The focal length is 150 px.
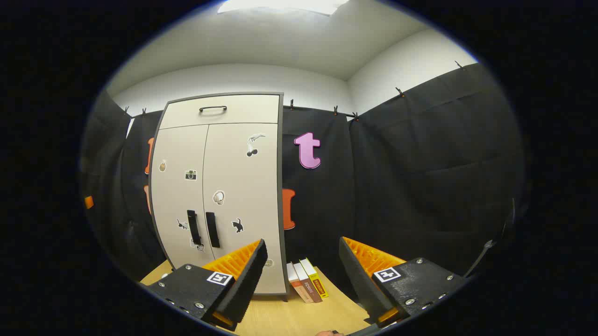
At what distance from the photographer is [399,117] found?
2.392 ft

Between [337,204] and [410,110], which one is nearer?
[410,110]

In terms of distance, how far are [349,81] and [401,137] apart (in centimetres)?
180.1

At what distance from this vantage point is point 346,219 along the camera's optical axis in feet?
3.61

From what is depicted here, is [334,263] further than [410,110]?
Yes

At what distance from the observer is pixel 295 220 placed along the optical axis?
100.8 centimetres

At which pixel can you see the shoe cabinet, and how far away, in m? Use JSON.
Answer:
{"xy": [220, 186], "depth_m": 0.455}

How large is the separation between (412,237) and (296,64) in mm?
2632

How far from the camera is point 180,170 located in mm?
420

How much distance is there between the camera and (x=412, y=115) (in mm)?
632

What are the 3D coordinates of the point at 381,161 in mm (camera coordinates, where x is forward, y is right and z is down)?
(921, 564, -81)

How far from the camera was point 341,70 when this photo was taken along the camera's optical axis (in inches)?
67.92

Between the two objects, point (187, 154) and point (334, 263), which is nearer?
point (187, 154)

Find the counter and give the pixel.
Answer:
(289, 317)

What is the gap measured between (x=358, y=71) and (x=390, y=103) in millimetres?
1469

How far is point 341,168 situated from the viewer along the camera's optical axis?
3.774 ft

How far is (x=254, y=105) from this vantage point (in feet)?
1.70

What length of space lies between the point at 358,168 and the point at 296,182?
51.1 cm

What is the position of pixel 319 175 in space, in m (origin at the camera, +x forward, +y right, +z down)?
(1.101, 0.147, 0.031)
